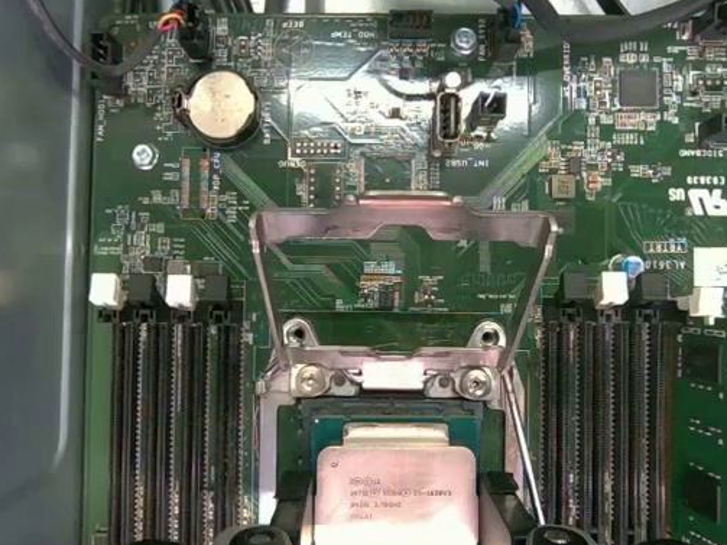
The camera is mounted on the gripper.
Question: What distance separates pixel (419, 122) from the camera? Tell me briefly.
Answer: Looking through the camera, pixel (419, 122) is about 6.7 inches away.

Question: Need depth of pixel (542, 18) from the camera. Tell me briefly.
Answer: The distance between the lens and pixel (542, 18) is 5.9 inches.

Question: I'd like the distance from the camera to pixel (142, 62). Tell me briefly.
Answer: The range from the camera to pixel (142, 62) is 6.7 inches.

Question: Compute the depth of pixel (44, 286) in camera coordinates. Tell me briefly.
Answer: The range from the camera to pixel (44, 286) is 6.0 inches.

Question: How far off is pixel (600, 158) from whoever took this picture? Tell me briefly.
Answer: From the viewpoint of this photo, pixel (600, 158) is 6.6 inches away.

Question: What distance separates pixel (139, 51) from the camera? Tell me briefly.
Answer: Pixel (139, 51) sits 6.0 inches from the camera.

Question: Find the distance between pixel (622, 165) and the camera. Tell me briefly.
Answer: From the viewpoint of this photo, pixel (622, 165) is 6.6 inches away.

